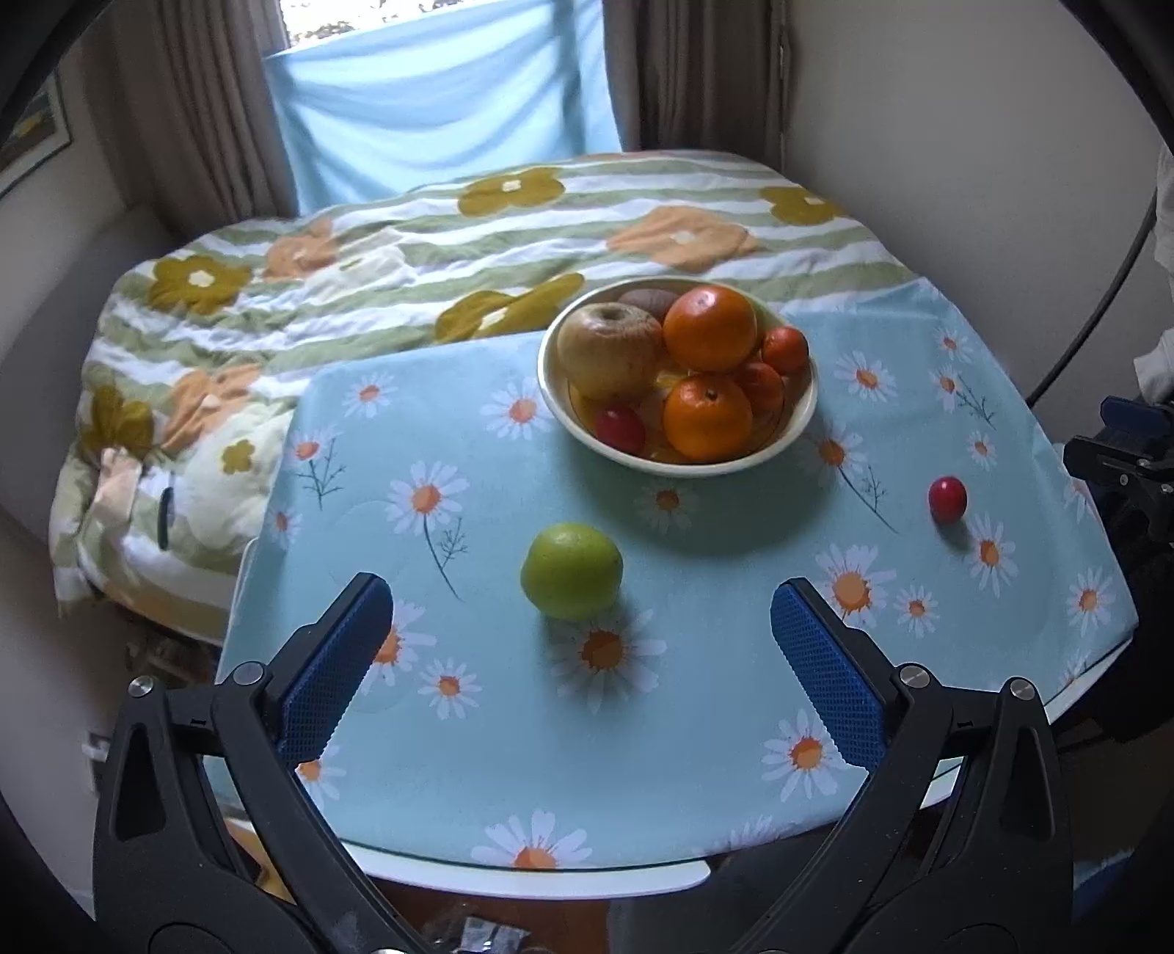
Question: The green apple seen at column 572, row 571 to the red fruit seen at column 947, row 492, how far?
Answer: about 25.5 cm

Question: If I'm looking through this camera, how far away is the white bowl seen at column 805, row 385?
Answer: about 28.7 cm

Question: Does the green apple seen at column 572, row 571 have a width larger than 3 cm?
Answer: yes

